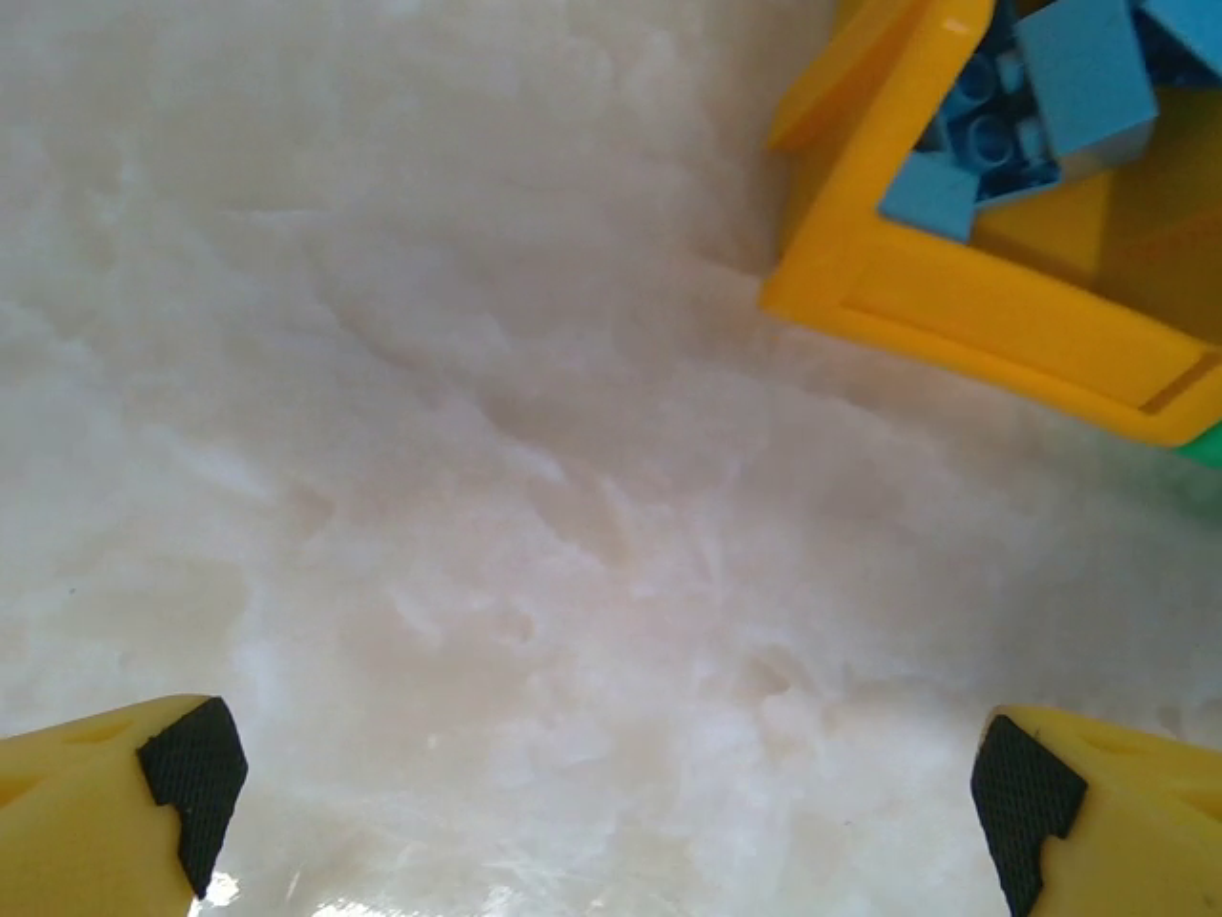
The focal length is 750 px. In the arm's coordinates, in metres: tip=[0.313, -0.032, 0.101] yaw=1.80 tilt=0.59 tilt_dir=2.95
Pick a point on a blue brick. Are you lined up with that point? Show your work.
Blue brick: pixel (1079, 46)
Where the gripper would land: (504, 636)
Gap right in the picture ≈ 0.117 m
Gap up in the picture ≈ 0.132 m
Picture right, in the arm's axes = (cos(yaw), sin(yaw)) = (cos(1.80), sin(1.80)) = (-0.227, 0.974)
Picture up, in the arm's axes = (-sin(yaw), cos(yaw)) = (-0.974, -0.227)
Move = gap right × picture right + gap up × picture up = 0.117 × (-0.227, 0.974) + 0.132 × (-0.974, -0.227) = (-0.155, 0.084) m
New position = tip + move = (0.313, -0.032) + (-0.155, 0.084) = (0.158, 0.052) m
Distance to move = √((-0.155)² + 0.084²) = 0.176 m
Lined up (within 0.02 m)? 0.176 ≥ 0.02, so no
